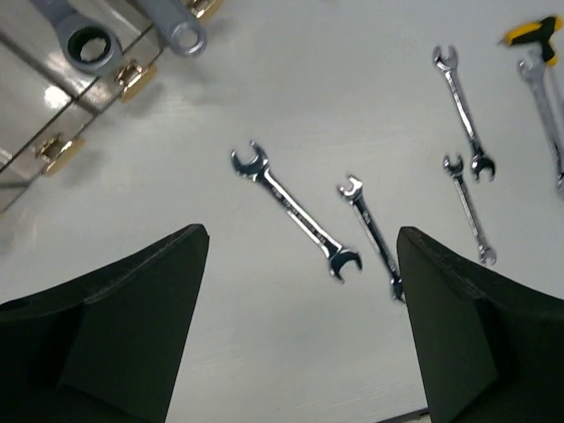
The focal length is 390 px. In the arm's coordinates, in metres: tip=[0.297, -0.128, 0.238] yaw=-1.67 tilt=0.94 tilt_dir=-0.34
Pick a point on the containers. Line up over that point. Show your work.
Containers: at (60, 92)
Spot straight below the gripper: (237, 212)
Error right in the image ≈ -0.145 m
Error up in the image ≈ 0.099 m
Image right, in the arm's axes = (cos(yaw), sin(yaw)) = (cos(-1.67), sin(-1.67)) = (-0.099, -0.995)
Image up, in the arm's axes = (-sin(yaw), cos(yaw)) = (0.995, -0.099)
Move = error right × image right + error up × image up = -0.145 × (-0.099, -0.995) + 0.099 × (0.995, -0.099) = (0.113, 0.134) m
Goal = tip + move = (0.297, -0.128) + (0.113, 0.134) = (0.410, 0.006) m
Length of the move = √(0.113² + 0.134²) = 0.175 m
Lined up before the move (within 0.02 m)? 0.175 ≥ 0.02, so no
